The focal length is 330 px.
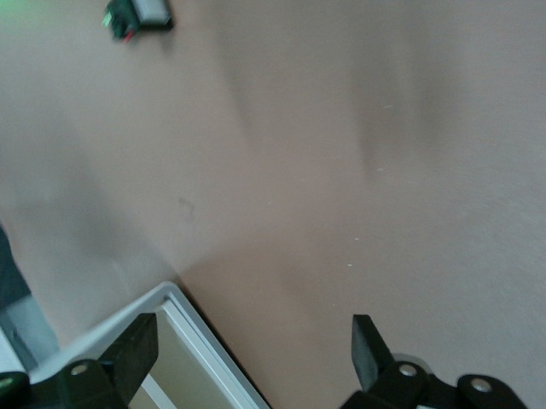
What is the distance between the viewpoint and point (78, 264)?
0.51 m

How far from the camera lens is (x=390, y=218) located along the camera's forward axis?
23.9 centimetres

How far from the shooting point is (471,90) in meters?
0.19

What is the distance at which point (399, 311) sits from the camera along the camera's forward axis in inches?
10.40

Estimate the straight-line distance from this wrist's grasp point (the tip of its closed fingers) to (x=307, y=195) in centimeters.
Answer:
13.0

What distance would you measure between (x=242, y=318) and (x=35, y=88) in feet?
1.20

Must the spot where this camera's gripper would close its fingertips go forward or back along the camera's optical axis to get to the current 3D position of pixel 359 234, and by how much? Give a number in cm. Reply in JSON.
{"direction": "forward", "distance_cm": 9.2}

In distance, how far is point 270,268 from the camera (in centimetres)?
31.5

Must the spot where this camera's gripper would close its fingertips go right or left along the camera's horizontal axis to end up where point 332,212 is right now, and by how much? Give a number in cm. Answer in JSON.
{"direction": "right", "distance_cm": 5.5}

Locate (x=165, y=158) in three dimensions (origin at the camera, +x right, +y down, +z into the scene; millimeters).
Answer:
(-110, -50, 329)

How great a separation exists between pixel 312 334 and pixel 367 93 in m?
0.23

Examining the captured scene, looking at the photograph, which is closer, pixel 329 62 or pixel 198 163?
pixel 329 62

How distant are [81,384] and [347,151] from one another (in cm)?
19.9

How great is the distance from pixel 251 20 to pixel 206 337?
12.90 inches

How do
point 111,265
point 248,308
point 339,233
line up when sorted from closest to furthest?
point 339,233
point 248,308
point 111,265

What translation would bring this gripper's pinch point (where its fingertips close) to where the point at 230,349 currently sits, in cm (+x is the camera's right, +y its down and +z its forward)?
(-4.4, 10.9, 23.3)

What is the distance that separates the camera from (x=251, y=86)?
0.25 m

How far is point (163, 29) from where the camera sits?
26.4 centimetres

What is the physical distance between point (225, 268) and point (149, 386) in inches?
5.49

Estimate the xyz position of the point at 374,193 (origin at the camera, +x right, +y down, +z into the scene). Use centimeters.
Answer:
(7.1, -1.0, 23.8)

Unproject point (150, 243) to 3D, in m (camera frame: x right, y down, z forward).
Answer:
(-0.150, 0.042, 0.395)

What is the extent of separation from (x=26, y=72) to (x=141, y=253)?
252mm

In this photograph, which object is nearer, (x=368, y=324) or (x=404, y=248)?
(x=368, y=324)

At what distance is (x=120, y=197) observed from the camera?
1.275 feet

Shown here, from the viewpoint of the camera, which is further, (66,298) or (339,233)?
(66,298)

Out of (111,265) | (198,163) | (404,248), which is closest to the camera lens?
(404,248)

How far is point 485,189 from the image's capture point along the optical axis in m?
0.20
